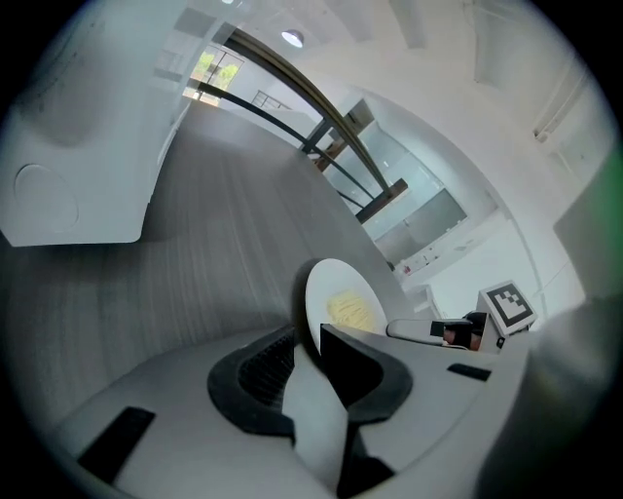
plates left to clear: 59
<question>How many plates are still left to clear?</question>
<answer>There are 59 plates left to clear.</answer>
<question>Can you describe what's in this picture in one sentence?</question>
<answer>A fisheye wrist view shows black gripper fingers by a white plate with something pale yellow on it, on a grey wood-grain surface in a bright white room.</answer>
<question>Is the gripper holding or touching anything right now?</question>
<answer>It looks to be at the edge of the white plate, but I can't tell for sure whether it's gripping it.</answer>
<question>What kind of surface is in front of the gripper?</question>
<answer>It's a grey surface with a wood-grain look.</answer>
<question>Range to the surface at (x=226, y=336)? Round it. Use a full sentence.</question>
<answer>From where the picture was taken, the surface at (x=226, y=336) is about 8 cm away.</answer>
